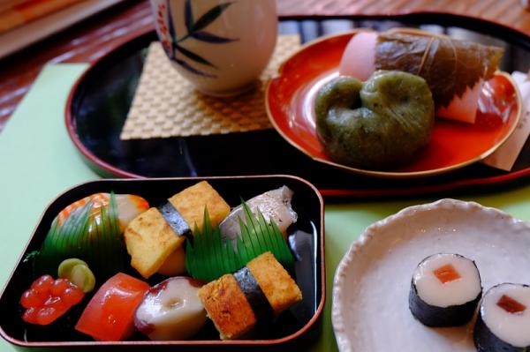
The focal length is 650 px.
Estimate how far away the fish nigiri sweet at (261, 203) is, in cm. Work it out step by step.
Edges: (221, 232), (292, 208)
True span ≈ 3.5 cm
Span in the image = √((292 - 221)² + (232 - 208)²) = 75 px
Distance = focal length × true span / span in the image = 650 × 3.5 / 75 = 30.3 cm
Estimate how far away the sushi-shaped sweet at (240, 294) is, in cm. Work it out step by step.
Edges: (209, 318), (288, 271)
True span ≈ 3.7 cm
Span in the image = √((288 - 209)² + (318 - 271)²) = 92 px
Distance = focal length × true span / span in the image = 650 × 3.7 / 92 = 26.1 cm
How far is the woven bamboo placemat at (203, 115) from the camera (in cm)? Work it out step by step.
Edges: (120, 137), (298, 36)
True span ≈ 12.8 cm
Span in the image = √((298 - 120)² + (137 - 36)²) = 205 px
Distance = focal length × true span / span in the image = 650 × 12.8 / 205 = 40.6 cm
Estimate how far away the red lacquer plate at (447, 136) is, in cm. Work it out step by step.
Edges: (271, 80), (505, 141)
True span ≈ 13.6 cm
Span in the image = √((505 - 271)² + (141 - 80)²) = 242 px
Distance = focal length × true span / span in the image = 650 × 13.6 / 242 = 36.5 cm
